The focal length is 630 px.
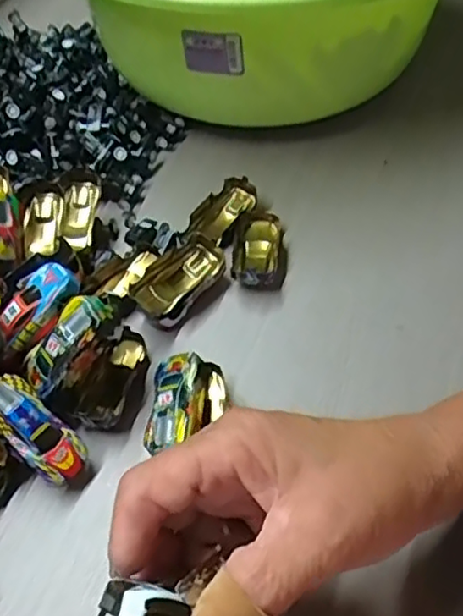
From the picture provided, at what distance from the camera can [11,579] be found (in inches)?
11.60

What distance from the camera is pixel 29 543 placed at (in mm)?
307

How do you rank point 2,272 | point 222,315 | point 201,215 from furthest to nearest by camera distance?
point 201,215
point 222,315
point 2,272

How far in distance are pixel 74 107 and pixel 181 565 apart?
37.6 cm

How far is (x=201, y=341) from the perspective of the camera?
379mm

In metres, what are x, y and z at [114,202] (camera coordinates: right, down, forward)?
(-0.086, -0.077, 0.467)

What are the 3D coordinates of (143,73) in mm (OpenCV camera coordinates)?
(-66, -174, 479)

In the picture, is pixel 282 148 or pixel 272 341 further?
pixel 282 148

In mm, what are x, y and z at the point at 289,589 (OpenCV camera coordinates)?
(18, 87, 189)

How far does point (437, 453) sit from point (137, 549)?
0.111 metres

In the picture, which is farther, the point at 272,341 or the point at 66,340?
the point at 272,341

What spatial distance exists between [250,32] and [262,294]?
161 mm

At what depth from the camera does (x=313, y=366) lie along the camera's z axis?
36.2cm

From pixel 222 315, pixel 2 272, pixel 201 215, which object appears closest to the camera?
pixel 2 272

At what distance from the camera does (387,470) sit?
210 mm

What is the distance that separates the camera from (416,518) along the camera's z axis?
0.682 feet

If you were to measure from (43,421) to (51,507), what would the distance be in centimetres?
4.6

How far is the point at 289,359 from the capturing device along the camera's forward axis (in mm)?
364

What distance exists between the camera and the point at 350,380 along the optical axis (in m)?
0.356

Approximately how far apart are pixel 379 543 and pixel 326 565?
2.1 centimetres

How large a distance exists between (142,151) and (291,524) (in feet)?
1.189

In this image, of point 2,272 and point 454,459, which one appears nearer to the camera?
point 454,459

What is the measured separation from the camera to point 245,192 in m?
0.445
